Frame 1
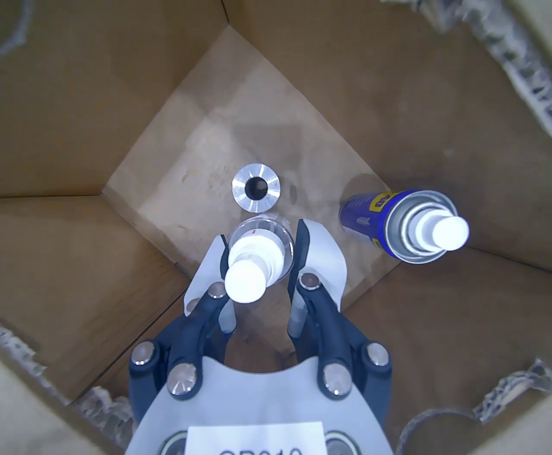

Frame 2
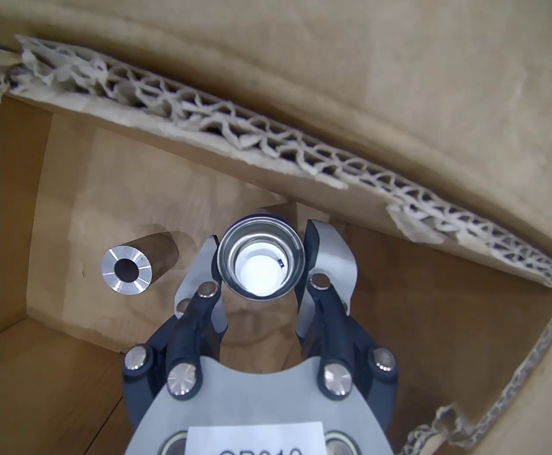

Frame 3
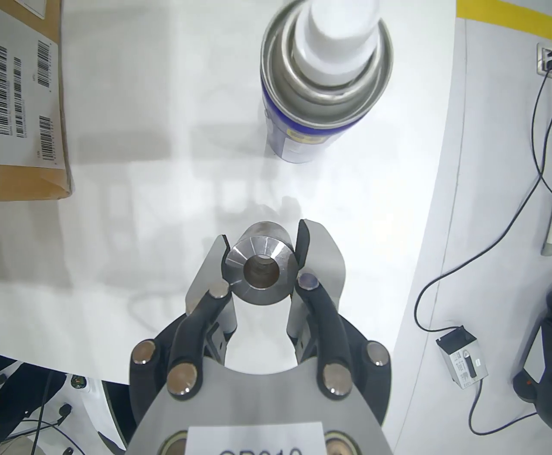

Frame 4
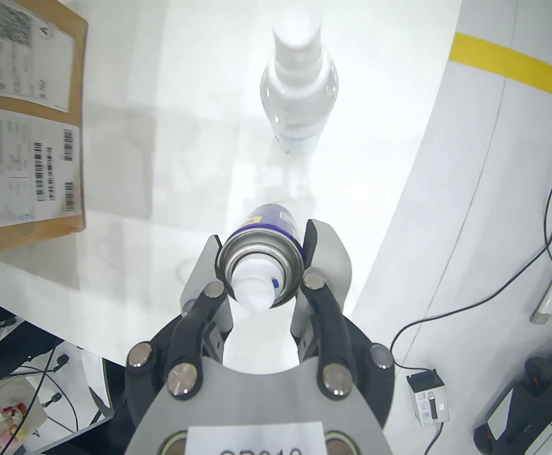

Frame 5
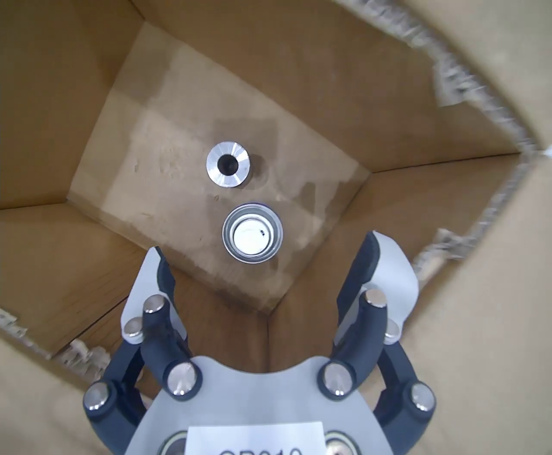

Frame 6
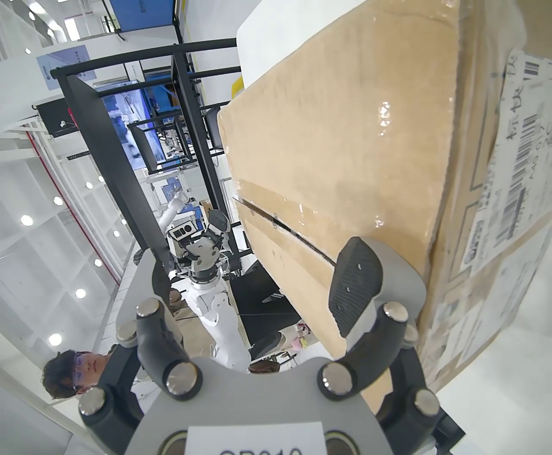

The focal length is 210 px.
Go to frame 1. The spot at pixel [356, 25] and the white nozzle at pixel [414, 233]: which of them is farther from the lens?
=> It would be the white nozzle at pixel [414, 233].
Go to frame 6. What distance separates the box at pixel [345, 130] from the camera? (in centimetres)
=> Looks like 8.7 cm.
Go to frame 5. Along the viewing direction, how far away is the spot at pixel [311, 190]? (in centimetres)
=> Maybe 23.6 cm.
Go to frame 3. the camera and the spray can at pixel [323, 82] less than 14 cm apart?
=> yes
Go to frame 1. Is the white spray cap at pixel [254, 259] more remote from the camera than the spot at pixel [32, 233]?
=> no
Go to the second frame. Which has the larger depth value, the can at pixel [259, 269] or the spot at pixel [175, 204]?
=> The farther one is the spot at pixel [175, 204].
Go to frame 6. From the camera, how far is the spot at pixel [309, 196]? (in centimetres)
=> Estimated at 13.6 cm.
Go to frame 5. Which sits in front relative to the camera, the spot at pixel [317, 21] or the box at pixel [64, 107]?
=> Closer: the spot at pixel [317, 21]
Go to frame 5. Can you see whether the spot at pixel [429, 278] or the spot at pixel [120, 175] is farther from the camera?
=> The spot at pixel [120, 175], by depth.
